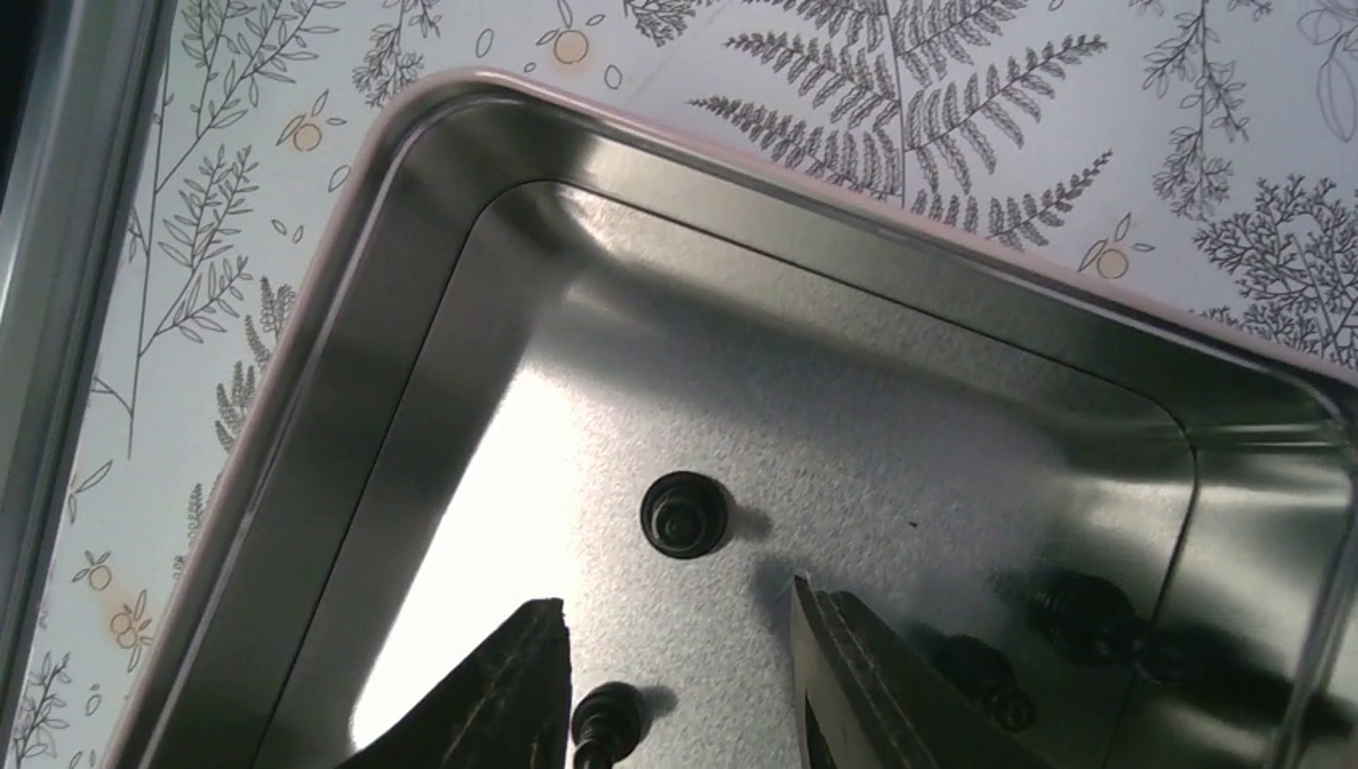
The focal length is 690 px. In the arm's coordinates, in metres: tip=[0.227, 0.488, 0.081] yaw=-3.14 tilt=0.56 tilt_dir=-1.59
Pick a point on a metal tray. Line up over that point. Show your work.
Metal tray: at (606, 311)
Where the gripper would land: (697, 569)
Error right in the picture ≈ -0.021 m
Error up in the picture ≈ 0.061 m
Picture right, in the arm's axes = (cos(yaw), sin(yaw)) = (cos(-3.14), sin(-3.14)) = (-1.000, -0.002)
Picture up, in the arm's axes = (-sin(yaw), cos(yaw)) = (0.002, -1.000)
Move = error right × picture right + error up × picture up = -0.021 × (-1.000, -0.002) + 0.061 × (0.002, -1.000) = (0.021, -0.061) m
Goal = tip + move = (0.227, 0.488) + (0.021, -0.061) = (0.248, 0.427) m
Distance to move = √(0.021² + (-0.061)²) = 0.065 m
Lined up already (within 0.02 m)? 0.065 ≥ 0.02, so no
